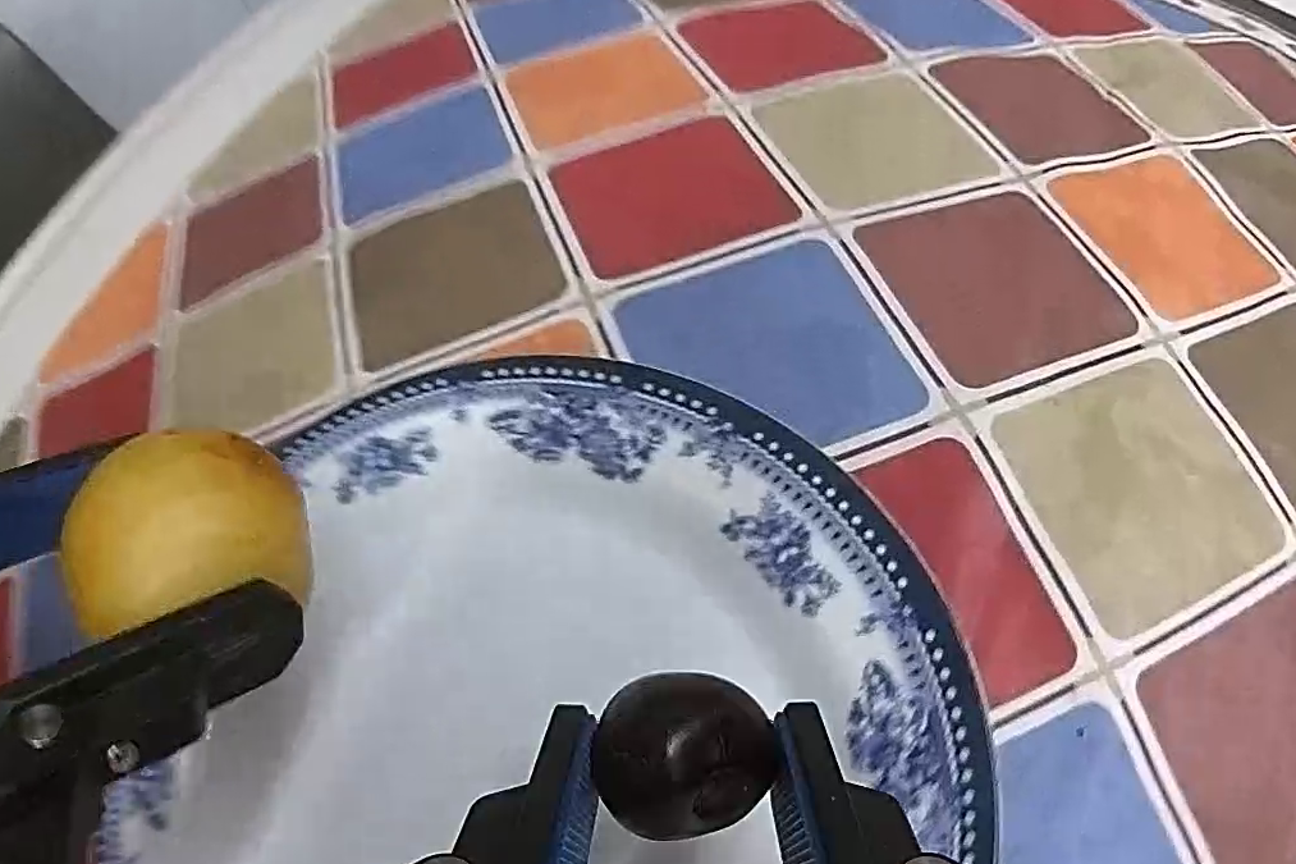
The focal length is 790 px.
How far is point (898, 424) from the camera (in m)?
0.196
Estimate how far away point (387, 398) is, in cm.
20.0
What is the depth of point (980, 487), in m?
0.186
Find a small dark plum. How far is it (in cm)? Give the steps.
Location: (682, 755)
Edges: (688, 672), (688, 840)
Size in pixels = 840 - 672 = 168 px
True size ≈ 2.5 cm
Depth = focal length * true size / size in pixels = 790 * 2.5 / 168 = 11.8 cm
